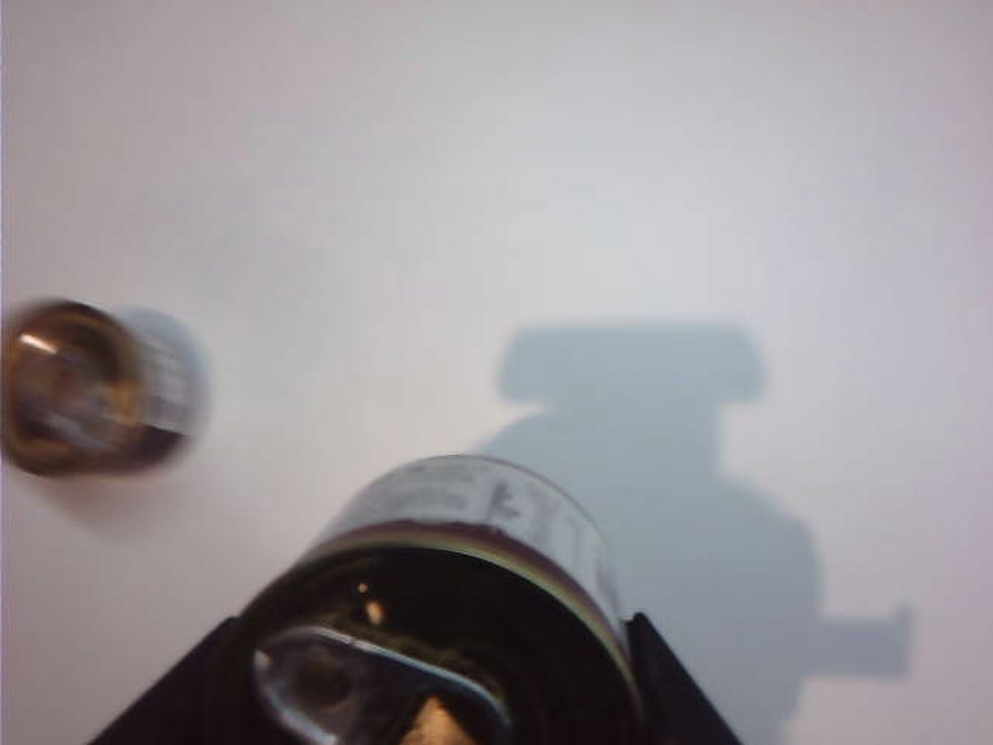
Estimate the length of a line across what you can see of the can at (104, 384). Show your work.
True size ~ 5.1 cm
Endpoints: (104, 311), (104, 474)
Size in pixels = 474 - 311 = 163 px
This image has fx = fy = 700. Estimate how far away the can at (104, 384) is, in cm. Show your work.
Depth = focal length * true size / size in pixels = 700 * 5.1 / 163 = 21.9 cm
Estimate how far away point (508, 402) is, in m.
0.241
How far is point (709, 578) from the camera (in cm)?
22.5
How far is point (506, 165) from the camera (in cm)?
25.3
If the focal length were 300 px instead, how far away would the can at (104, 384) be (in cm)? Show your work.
Depth = focal length * true size / size in pixels = 300 * 5.1 / 163 = 9.4 cm
